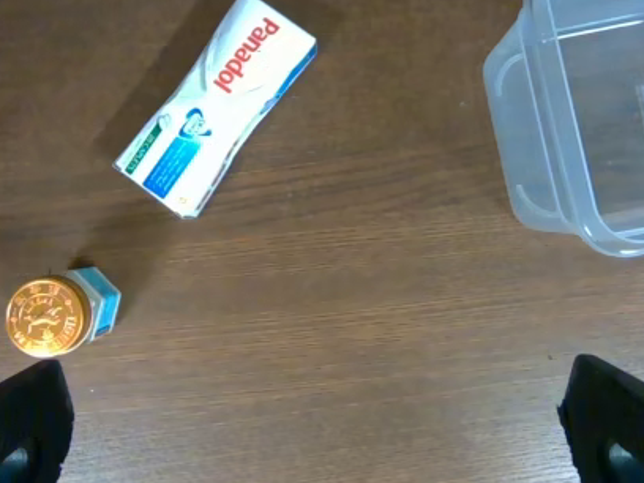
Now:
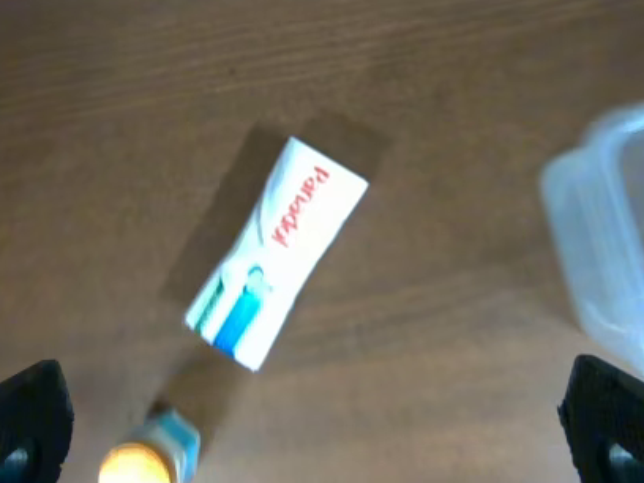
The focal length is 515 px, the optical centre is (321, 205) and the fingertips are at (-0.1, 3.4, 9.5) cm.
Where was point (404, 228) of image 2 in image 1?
[348, 101]
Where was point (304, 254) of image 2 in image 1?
[248, 100]
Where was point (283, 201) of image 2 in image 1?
[229, 47]
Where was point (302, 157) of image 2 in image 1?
[253, 7]
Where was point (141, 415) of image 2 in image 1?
[61, 269]
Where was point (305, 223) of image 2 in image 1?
[250, 71]
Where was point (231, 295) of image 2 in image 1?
[167, 137]
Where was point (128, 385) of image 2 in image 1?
[50, 240]
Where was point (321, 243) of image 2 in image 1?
[264, 92]
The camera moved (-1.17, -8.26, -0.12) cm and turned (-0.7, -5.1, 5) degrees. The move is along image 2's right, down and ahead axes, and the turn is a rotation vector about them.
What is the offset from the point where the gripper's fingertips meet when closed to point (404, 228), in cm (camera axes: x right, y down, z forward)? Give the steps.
Same point in image 1: (348, 101)
Lens distortion: small
Without the rotation = (348, 101) rotated by (0.7, 5.1, -5) degrees = (385, 90)
Shift in y = 90 - 228 = -138 px
Pixels from centre = 90 - 205 = -115 px
Depth = (focal length * move down - pixels from centre * move ahead) / shift = (515 * (-8.26) - (-115) * (-0.12)) / (-138) = (-4253.9 - 13.8) / (-138) = -4267.7 / (-138) = 30.9 cm
Right of the camera = (x - centre x) * depth / focal length = (404 - 321) * 30.9 / 515 = 5.0 cm
Down from the camera = (y - centre y) * depth / focal length = (228 - 205) * 30.9 / 515 = 1.4 cm
Offset = (right, down, depth) - fingertips = (5.0, 1.4, 30.9) - (-0.1, 3.4, 9.5) = (5.1, -2.0, 21.4) cm
Between the fingers? no
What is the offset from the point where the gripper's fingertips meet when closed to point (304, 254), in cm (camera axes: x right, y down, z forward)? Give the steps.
Same point in image 1: (248, 100)
Lens distortion: small
Without the rotation = (248, 100) rotated by (0.7, 5.1, -5) degrees = (285, 99)
Shift in y = 99 - 254 = -155 px
Pixels from centre = 99 - 205 = -106 px
Depth = (focal length * move down - pixels from centre * move ahead) / shift = (515 * (-8.26) - (-106) * (-0.12)) / (-155) = (-4253.9 - 12.72) / (-155) = -4266.62 / (-155) = 27.5 cm
Right of the camera = (x - centre x) * depth / focal length = (304 - 321) * 27.5 / 515 = -0.9 cm
Down from the camera = (y - centre y) * depth / focal length = (254 - 205) * 27.5 / 515 = 2.6 cm
Offset = (right, down, depth) - fingertips = (-0.9, 2.6, 27.5) - (-0.1, 3.4, 9.5) = (-0.8, -0.8, 18.0) cm
Between the fingers? no
